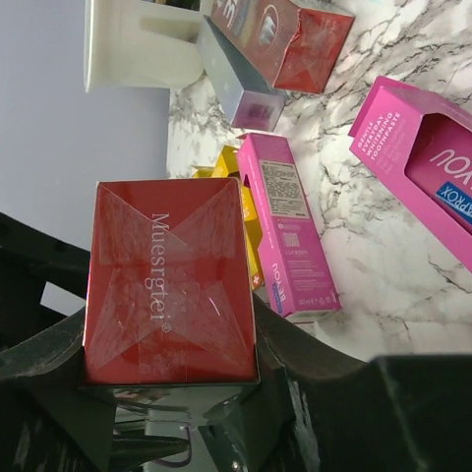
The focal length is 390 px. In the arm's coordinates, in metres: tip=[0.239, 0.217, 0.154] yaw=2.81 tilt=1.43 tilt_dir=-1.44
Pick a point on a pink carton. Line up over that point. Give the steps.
Pink carton: at (300, 284)
Going straight down, the gripper lands at: (453, 292)
Error right in the image: about -0.090 m
Error up in the image: about 0.012 m
Image right, in the arm's axes = (cos(yaw), sin(yaw)) = (cos(2.81), sin(2.81)) = (-0.946, 0.326)
Image up, in the arm's axes = (-sin(yaw), cos(yaw)) = (-0.326, -0.946)
Move = error right * image right + error up * image up = -0.090 * (-0.946, 0.326) + 0.012 * (-0.326, -0.946) = (0.081, -0.041) m
Goal = tip + move = (0.239, 0.217) + (0.081, -0.041) = (0.320, 0.176) m
Length of the move = sqrt(0.081^2 + (-0.041)^2) = 0.091 m
Lined up before moving (within 0.02 m)? 0.091 >= 0.02, so no
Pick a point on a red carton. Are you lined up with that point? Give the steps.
Red carton: at (291, 38)
Going straight down, the gripper lands at: (453, 292)
Error right in the image: about -0.049 m
Error up in the image: about 0.174 m
Image right, in the arm's axes = (cos(yaw), sin(yaw)) = (cos(2.81), sin(2.81)) = (-0.946, 0.326)
Image up, in the arm's axes = (-sin(yaw), cos(yaw)) = (-0.326, -0.946)
Move = error right * image right + error up * image up = -0.049 * (-0.946, 0.326) + 0.174 * (-0.326, -0.946) = (-0.010, -0.181) m
Goal = tip + move = (0.239, 0.217) + (-0.010, -0.181) = (0.229, 0.036) m
Length of the move = sqrt((-0.010)^2 + (-0.181)^2) = 0.181 m
Lined up (within 0.02 m)? 0.181 >= 0.02, so no
